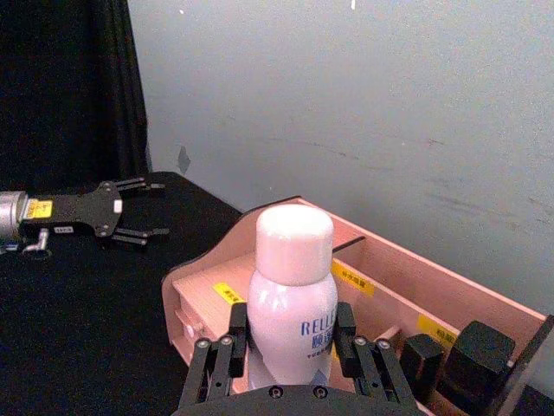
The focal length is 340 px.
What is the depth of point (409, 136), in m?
0.40
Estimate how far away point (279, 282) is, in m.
0.14
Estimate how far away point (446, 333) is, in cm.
24.9
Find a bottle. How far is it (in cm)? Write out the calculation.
Position in the image: (291, 311)
Edge pixels: (248, 297), (337, 297)
Span in pixels = 337 − 248 = 89 px
Real span ≈ 3.7 cm
Depth = focal length × real span / span in pixels = 340 × 3.7 / 89 = 14.1 cm
